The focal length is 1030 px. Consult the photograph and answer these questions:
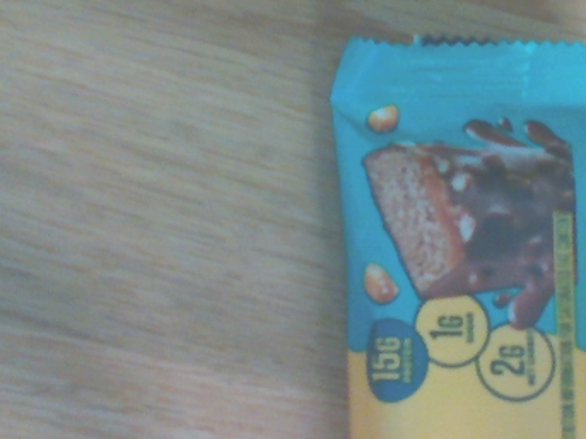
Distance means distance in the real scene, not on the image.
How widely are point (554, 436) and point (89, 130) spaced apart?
94 millimetres

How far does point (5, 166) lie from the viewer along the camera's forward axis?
181 millimetres

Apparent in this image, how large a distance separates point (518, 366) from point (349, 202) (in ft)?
0.129

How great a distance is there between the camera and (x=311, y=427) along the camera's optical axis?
0.597 ft

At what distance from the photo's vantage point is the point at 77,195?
18.1 cm

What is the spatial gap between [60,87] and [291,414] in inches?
2.74

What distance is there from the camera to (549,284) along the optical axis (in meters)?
0.170

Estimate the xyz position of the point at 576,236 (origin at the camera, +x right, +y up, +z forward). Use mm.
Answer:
(47, -3, 170)

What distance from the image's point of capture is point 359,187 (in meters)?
0.174

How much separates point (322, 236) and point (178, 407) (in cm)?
3.8

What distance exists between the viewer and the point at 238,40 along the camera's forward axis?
0.605ft

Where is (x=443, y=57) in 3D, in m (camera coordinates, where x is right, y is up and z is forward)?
(0.025, 0.027, 0.171)

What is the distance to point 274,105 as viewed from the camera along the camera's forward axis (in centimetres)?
18.4

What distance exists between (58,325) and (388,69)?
0.071 m

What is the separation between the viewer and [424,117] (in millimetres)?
173

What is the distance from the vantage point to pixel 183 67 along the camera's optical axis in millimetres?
184

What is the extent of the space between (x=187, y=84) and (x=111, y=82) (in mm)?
13

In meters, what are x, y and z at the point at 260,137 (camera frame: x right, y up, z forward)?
(-0.006, 0.015, 0.183)
